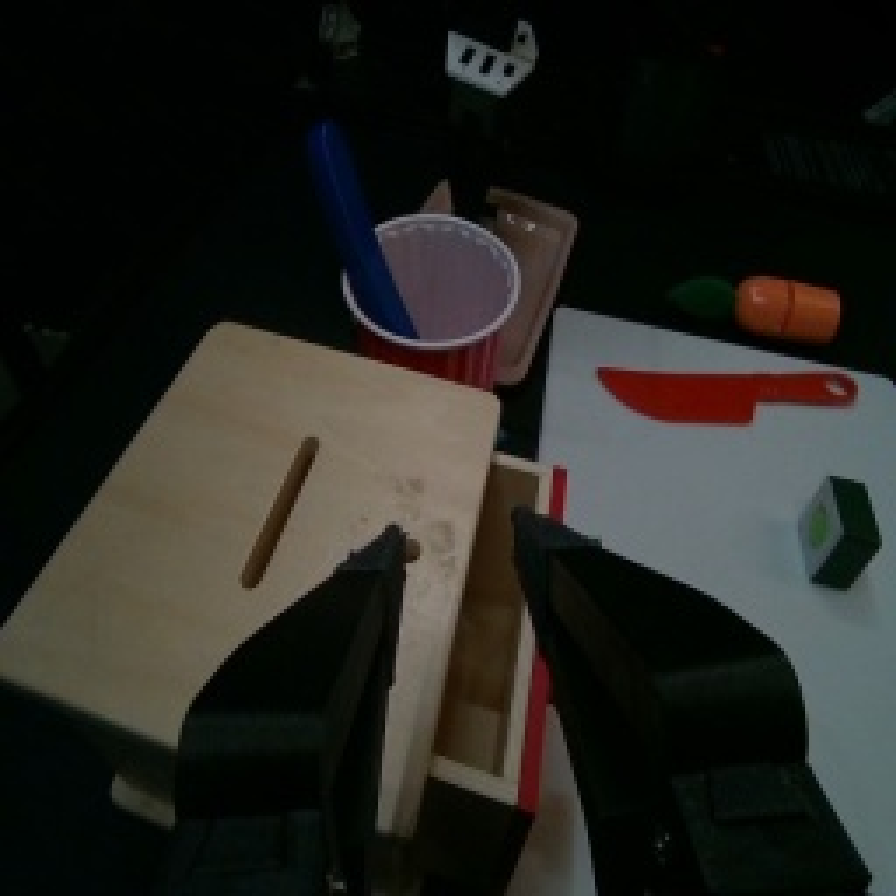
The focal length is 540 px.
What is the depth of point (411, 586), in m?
0.191
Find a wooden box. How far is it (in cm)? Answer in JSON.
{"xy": [250, 495], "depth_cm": 21.0}
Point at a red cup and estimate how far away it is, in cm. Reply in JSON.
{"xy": [449, 278], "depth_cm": 34.0}
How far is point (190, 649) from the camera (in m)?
0.176
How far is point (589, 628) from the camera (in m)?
0.095
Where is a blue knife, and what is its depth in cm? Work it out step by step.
Location: (344, 194)
Edge pixels: (339, 237), (371, 225)
Size in the image = √((371 - 339)² + (237 - 225)²) = 34 px
Physical size ≈ 1.9 cm
Distance from the camera = focal length · physical size / size in the image = 540 · 1.9 / 34 = 30.2 cm
